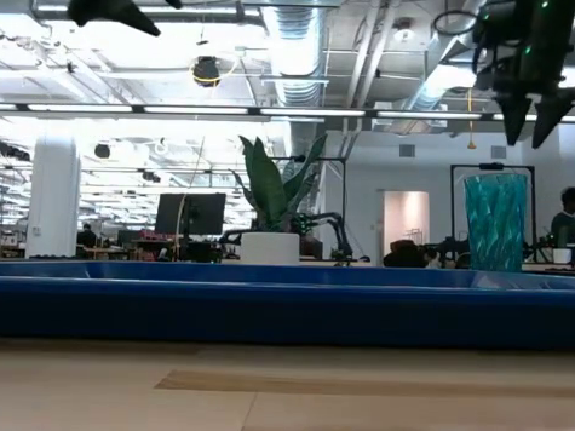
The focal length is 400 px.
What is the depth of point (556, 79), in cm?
55.7
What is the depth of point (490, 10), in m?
0.604
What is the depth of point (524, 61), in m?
0.569
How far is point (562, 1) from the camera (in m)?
0.532
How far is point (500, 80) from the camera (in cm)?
53.3
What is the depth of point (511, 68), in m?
0.593
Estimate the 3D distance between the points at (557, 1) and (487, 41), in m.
0.109
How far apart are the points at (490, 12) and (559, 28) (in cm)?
10.5
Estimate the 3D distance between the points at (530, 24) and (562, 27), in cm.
4.0
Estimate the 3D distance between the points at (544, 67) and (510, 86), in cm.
6.4
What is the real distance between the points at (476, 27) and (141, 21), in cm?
49.8
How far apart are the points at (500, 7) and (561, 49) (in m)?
0.112
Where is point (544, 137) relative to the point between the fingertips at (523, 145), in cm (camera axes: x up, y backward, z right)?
1.1, 0.8, 2.6
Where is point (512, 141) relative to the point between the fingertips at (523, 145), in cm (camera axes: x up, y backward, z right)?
0.4, 1.6, -2.5
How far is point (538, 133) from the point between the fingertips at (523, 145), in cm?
3.1
